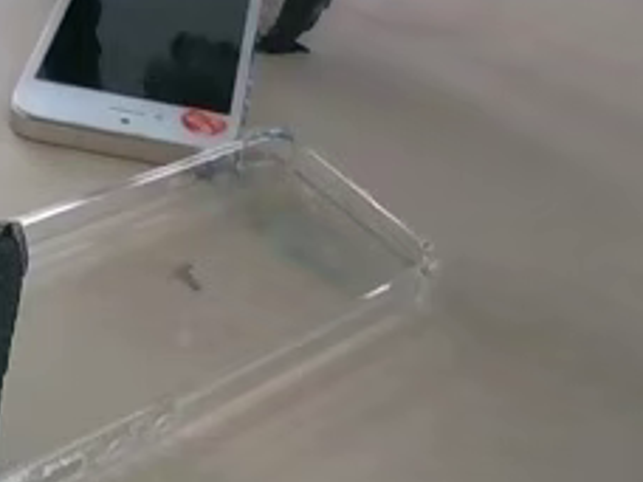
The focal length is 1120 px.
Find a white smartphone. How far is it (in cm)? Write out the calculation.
Location: (142, 57)
Opposite edges: (50, 25), (249, 65)
Apparent size = √((249 − 50)² + (65 − 25)²) = 203 px
Physical size ≈ 5.0 cm
Depth = focal length × physical size ÷ apparent size = 1120 × 5.0 ÷ 203 = 27.6 cm
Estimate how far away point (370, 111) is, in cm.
28.7
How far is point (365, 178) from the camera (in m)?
0.263
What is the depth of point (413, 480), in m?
0.194
